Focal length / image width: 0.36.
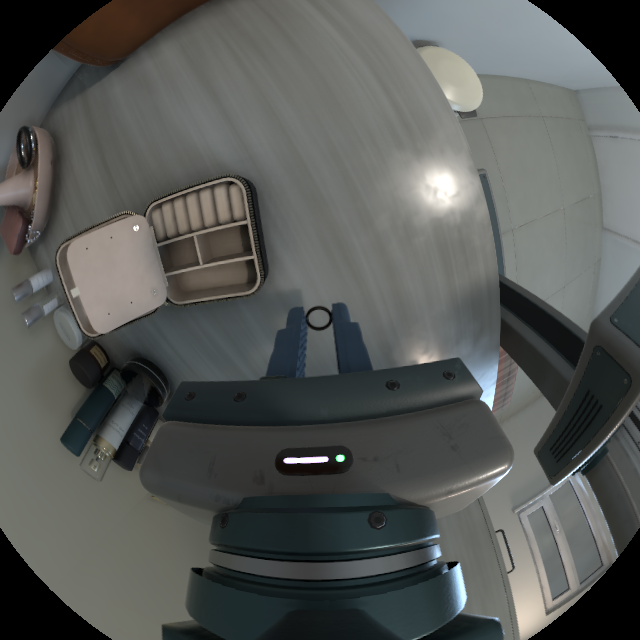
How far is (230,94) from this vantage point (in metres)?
0.116

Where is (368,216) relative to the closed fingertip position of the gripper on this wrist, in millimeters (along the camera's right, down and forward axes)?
(41, -85, 13)

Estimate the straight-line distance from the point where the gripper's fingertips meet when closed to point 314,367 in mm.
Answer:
105

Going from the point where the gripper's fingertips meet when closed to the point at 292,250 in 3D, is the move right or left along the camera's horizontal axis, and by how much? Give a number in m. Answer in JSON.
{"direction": "left", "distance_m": 0.023}

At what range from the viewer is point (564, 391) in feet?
0.847

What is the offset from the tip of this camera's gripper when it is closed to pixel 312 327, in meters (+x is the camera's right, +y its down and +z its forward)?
(-0.005, 0.007, 0.000)

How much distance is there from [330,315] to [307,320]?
1.6cm

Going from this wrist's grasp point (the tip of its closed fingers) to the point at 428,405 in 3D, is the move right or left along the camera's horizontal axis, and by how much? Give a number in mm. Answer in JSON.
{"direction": "right", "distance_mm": 33}

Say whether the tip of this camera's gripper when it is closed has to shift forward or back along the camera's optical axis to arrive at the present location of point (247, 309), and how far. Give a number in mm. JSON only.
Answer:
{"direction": "forward", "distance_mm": 52}

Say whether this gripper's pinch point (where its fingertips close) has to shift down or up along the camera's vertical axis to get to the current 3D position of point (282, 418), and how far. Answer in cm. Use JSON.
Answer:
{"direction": "down", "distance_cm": 3.1}

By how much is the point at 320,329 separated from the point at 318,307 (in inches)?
0.68

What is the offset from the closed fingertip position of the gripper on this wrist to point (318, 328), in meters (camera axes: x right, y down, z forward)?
(0.000, 0.008, 0.001)

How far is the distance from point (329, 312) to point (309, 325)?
0.017 meters

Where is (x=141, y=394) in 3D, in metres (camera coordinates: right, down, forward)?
(-0.251, 0.105, 0.243)

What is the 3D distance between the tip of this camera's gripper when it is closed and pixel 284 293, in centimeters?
6.0

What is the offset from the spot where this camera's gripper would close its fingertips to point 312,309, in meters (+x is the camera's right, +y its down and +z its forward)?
(-0.004, -0.005, -0.007)

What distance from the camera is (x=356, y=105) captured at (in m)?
0.128

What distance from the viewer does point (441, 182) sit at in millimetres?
159

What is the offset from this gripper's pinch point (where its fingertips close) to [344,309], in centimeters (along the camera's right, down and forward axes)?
(1.6, -0.5, -1.7)

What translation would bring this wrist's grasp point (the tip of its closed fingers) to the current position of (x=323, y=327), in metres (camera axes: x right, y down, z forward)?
(0.003, 0.007, 0.000)
